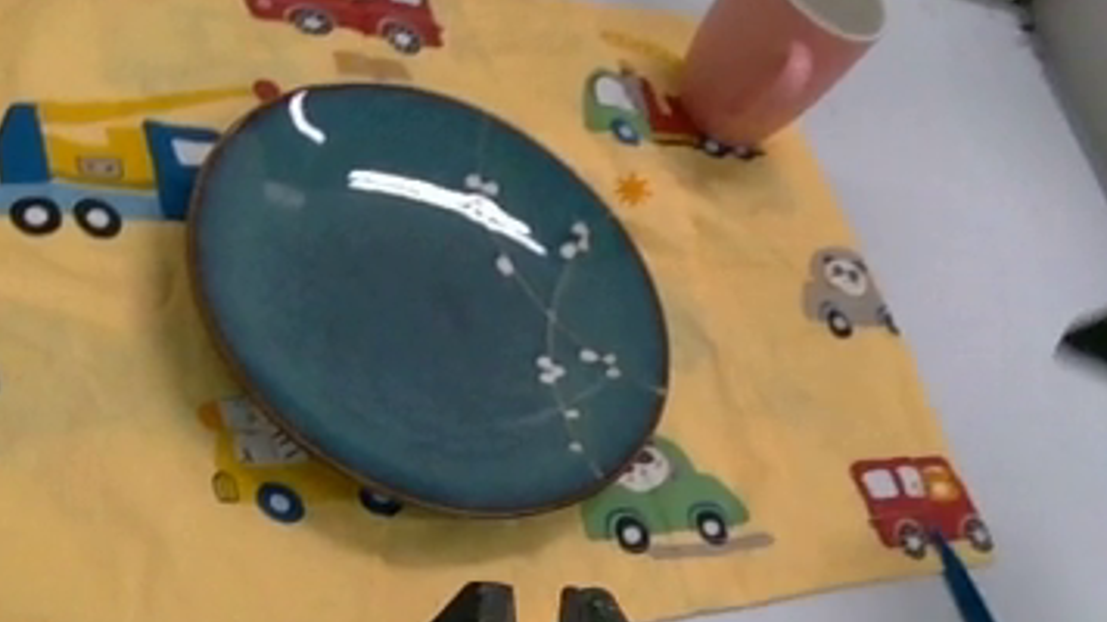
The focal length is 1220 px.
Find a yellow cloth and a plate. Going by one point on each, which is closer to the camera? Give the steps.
Yellow cloth: pixel (32, 558), depth ≈ 39.9 cm
Plate: pixel (427, 300), depth ≈ 52.2 cm
Comparison: 39.9 < 52.2
Answer: yellow cloth
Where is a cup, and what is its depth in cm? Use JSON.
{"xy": [794, 20], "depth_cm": 60.3}
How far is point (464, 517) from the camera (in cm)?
46.0
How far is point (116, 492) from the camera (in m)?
0.423
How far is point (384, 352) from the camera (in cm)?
49.7
